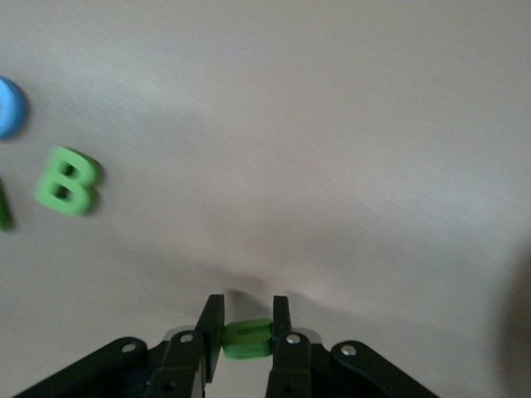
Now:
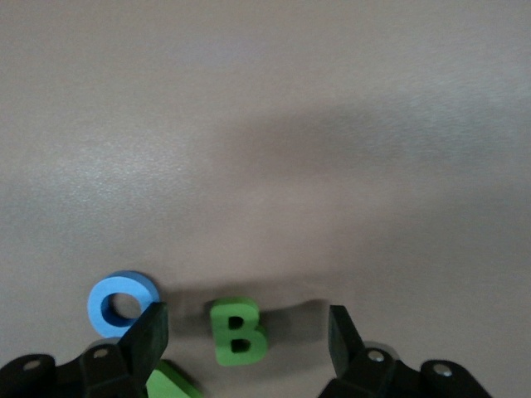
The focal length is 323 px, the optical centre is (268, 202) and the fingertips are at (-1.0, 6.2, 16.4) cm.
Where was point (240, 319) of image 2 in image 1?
[75, 171]
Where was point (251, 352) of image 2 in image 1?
[69, 205]
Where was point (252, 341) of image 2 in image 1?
[75, 196]
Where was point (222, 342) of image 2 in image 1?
[47, 179]
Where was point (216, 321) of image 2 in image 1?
[52, 157]
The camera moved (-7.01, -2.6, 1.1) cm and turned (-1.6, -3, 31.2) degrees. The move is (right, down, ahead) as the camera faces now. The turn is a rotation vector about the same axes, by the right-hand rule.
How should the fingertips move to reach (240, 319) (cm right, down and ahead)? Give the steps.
Same point in image 1: (75, 171)
Lens distortion: small
Without the rotation = (75, 171) rotated by (1.6, 3, -31.2) degrees = (106, 260)
Disparity in x = 106 - 240 = -134 px
Pixels from centre = 106 - 268 = -162 px
Depth = (focal length · move right - pixels from centre · move ahead) / disparity = (323 · (-7.01) - (-162) · 1.1) / (-134) = (-2264.23 - (-178.2)) / (-134) = -2086.03 / (-134) = 15.6 cm
Right of the camera = (x - centre x) · depth / focal length = (240 - 268) · 15.6 / 323 = -1.4 cm
Down from the camera = (y - centre y) · depth / focal length = (319 - 202) · 15.6 / 323 = 5.7 cm
Offset = (right, down, depth) - fingertips = (-1.4, 5.7, 15.6) - (-1.0, 6.2, 16.4) = (-0.4, -0.5, -0.8) cm
Between the fingers? yes
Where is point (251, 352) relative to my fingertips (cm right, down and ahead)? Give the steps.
Same point in image 1: (69, 205)
Lens distortion: small
Without the rotation = (69, 205) rotated by (1.6, 3, -31.2) degrees = (118, 291)
Disparity in x = 118 - 251 = -133 px
Pixels from centre = 118 - 268 = -150 px
Depth = (focal length · move right - pixels from centre · move ahead) / disparity = (323 · (-7.01) - (-150) · 1.1) / (-133) = (-2264.23 - (-165)) / (-133) = -2099.23 / (-133) = 15.8 cm
Right of the camera = (x - centre x) · depth / focal length = (251 - 268) · 15.8 / 323 = -0.8 cm
Down from the camera = (y - centre y) · depth / focal length = (352 - 202) · 15.8 / 323 = 7.3 cm
Offset = (right, down, depth) - fingertips = (-0.8, 7.3, 15.8) - (-1.0, 6.2, 16.4) = (0.2, 1.1, -0.6) cm
Between the fingers? maybe
